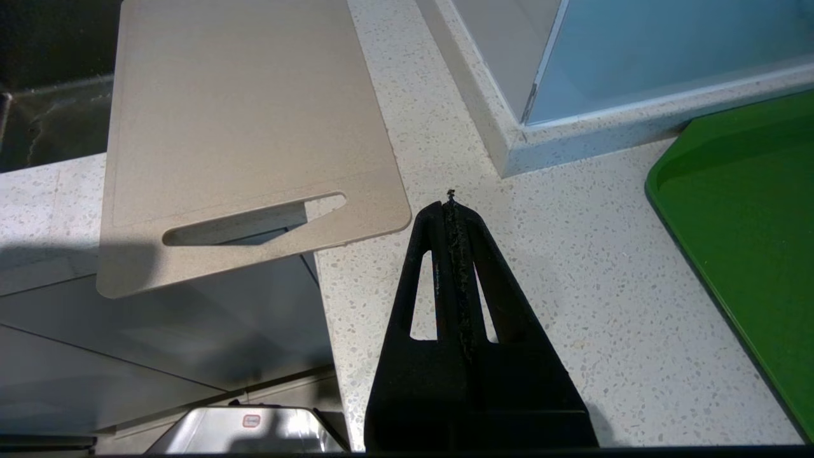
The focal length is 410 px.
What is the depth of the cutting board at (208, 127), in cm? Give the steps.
Actual size ≈ 25.0 cm
Edge pixels: (107, 152), (372, 89)
Size in the image = √((372 − 107)² + (152 − 89)²) = 272 px
Depth = focal length × actual size ÷ size in the image = 410 × 25.0 ÷ 272 = 37.7 cm
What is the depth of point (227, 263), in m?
0.321
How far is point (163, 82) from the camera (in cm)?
41.3
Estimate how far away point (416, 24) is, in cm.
44.9
